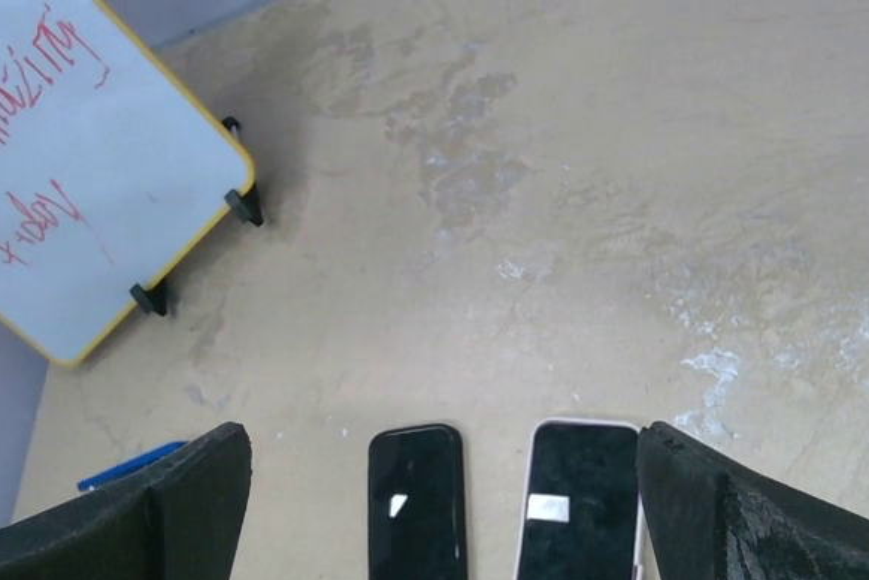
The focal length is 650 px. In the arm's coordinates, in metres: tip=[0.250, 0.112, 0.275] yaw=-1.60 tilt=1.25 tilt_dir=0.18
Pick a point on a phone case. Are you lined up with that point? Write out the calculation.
Phone case: pixel (586, 422)
Spot straight below the gripper: (697, 512)
Offset right in the image ~ -0.060 m
Offset up in the image ~ 0.057 m
Image right, in the arm's axes = (cos(yaw), sin(yaw)) = (cos(-1.60), sin(-1.60)) = (-0.029, -1.000)
Image up, in the arm's axes = (-sin(yaw), cos(yaw)) = (1.000, -0.029)
Move = offset right * image right + offset up * image up = -0.060 * (-0.029, -1.000) + 0.057 * (1.000, -0.029) = (0.059, 0.058) m
Goal = tip + move = (0.250, 0.112) + (0.059, 0.058) = (0.309, 0.170) m
Length of the move = sqrt(0.059**2 + 0.058**2) = 0.083 m
Lined up (within 0.02 m)? 0.083 >= 0.02, so no
